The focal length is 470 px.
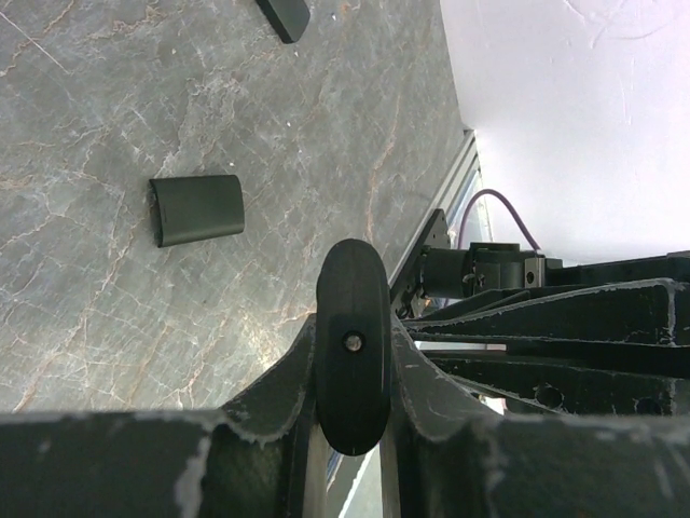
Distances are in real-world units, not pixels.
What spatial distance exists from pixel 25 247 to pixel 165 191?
0.078 meters

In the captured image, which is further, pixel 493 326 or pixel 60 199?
pixel 60 199

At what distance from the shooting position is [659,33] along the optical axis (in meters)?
0.573

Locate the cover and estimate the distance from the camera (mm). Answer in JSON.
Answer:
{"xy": [196, 209], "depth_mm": 288}

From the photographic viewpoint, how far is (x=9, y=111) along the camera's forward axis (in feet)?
0.681

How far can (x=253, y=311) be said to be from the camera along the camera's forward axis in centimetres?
34.5

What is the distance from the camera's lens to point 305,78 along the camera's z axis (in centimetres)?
38.4

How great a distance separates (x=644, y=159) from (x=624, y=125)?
63mm

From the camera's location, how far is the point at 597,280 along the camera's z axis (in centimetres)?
18.2

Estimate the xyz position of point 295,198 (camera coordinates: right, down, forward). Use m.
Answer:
(-0.040, -0.050, 0.382)

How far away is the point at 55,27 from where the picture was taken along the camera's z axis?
0.221 m

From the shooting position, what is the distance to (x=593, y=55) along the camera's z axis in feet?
2.033

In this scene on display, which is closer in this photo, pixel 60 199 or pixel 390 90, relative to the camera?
pixel 60 199

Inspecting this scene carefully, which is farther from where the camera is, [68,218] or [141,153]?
[141,153]

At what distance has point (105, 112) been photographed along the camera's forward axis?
0.243 m

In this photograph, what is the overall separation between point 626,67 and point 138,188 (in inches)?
25.40

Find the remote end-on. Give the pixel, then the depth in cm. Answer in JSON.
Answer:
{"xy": [354, 345], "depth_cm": 8.7}

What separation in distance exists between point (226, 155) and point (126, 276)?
10.5cm

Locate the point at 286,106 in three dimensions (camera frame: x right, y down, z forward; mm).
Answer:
(-46, -119, 366)
